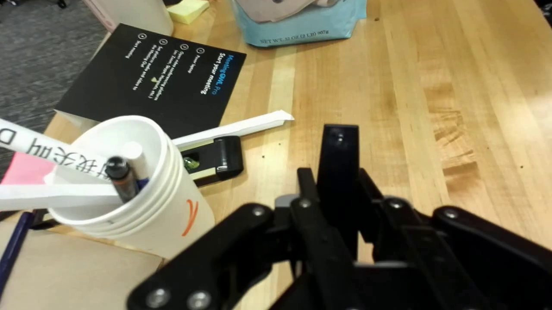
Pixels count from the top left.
**Depth to the white cup at x=185, y=215, please.**
approx. 22.7 cm

**Depth to the wrapped straw at x=242, y=126, please.**
approx. 32.6 cm

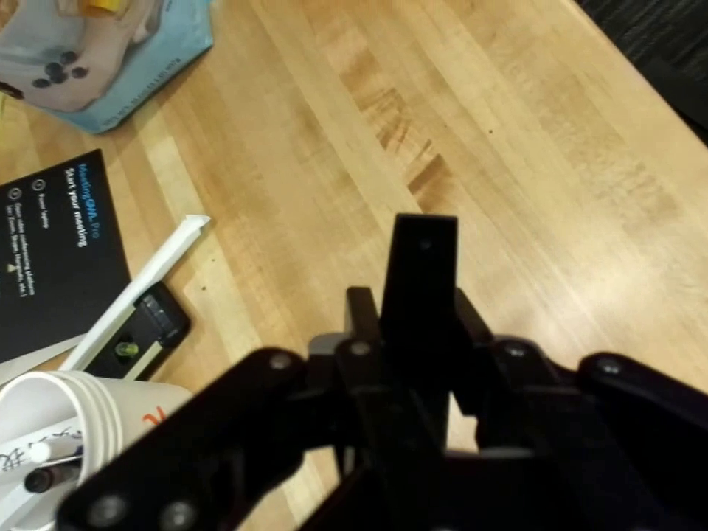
**Depth to the wrapped straw at x=141, y=284, please.**
approx. 38.0 cm

**Depth to the black leaflet at x=23, y=273, please.**
approx. 41.3 cm

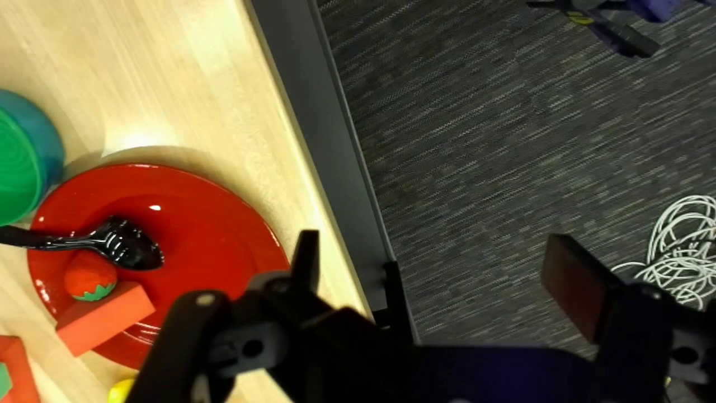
**Depth to the red plate at x=201, y=224, please.**
approx. 40.0 cm

**Depth to the surface at x=577, y=63, please.**
approx. 125.1 cm

